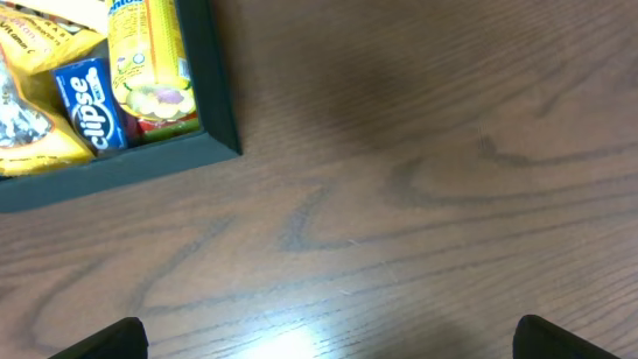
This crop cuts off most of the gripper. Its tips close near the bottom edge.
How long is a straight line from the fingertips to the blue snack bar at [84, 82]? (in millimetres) 264 mm
